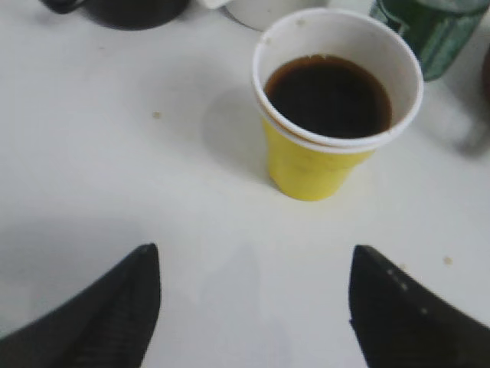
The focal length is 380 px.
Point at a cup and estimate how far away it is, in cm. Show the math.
Position in the image: (310, 164)
Edges: (267, 30), (373, 151)
Span in the image = √((373 − 267)² + (151 − 30)²) = 161 px
True span ≈ 7.5 cm
Distance from the camera = focal length × true span / span in the image = 380 × 7.5 / 161 = 17.7 cm
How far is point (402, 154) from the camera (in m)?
0.239
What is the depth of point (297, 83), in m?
0.188
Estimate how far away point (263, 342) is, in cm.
18.8
